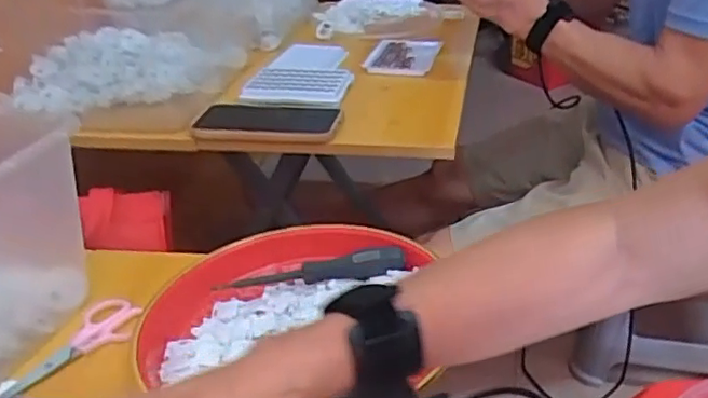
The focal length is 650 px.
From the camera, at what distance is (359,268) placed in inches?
20.05

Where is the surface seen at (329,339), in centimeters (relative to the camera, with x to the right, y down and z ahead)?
(-1.0, 6.4, 29.7)

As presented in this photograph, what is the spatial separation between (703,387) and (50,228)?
25.01 inches

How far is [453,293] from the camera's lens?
0.321m

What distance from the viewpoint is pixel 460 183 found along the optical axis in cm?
116.3

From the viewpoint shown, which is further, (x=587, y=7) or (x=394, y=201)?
(x=394, y=201)

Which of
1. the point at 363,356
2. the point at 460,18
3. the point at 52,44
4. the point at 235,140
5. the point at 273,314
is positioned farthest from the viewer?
the point at 460,18

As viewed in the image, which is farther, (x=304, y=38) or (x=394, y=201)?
(x=394, y=201)

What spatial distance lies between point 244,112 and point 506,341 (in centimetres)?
54.8

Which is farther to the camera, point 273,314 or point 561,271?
point 273,314

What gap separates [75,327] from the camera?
1.674 ft

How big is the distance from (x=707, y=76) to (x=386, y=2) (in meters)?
0.610

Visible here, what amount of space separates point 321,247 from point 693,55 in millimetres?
471

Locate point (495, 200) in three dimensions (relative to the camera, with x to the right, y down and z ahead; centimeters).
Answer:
(25.7, 0.3, 115.3)

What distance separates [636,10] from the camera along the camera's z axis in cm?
80.5

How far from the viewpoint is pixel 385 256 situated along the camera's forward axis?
0.513 meters

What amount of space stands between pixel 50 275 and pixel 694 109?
0.686 metres

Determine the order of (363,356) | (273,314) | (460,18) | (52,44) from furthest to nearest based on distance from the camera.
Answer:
1. (460,18)
2. (52,44)
3. (273,314)
4. (363,356)

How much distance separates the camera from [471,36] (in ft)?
3.484

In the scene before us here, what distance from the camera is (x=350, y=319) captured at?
302 millimetres

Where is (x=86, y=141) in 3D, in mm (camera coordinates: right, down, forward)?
(-298, -63, 801)

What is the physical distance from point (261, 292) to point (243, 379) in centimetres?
23.6

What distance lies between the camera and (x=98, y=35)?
952mm
